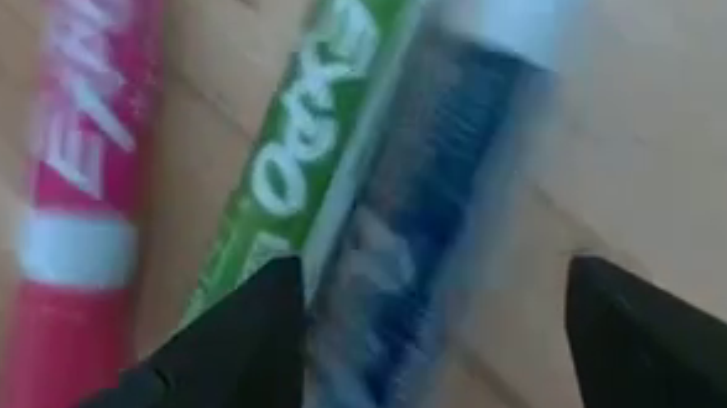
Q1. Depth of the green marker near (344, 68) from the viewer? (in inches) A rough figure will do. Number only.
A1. 4

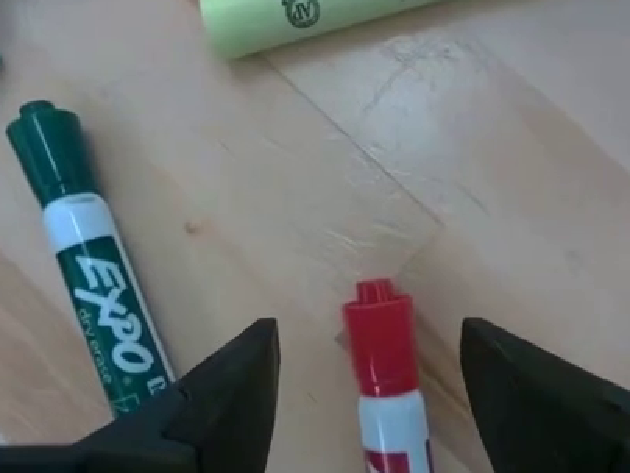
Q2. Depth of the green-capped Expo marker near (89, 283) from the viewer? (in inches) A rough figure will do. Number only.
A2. 5

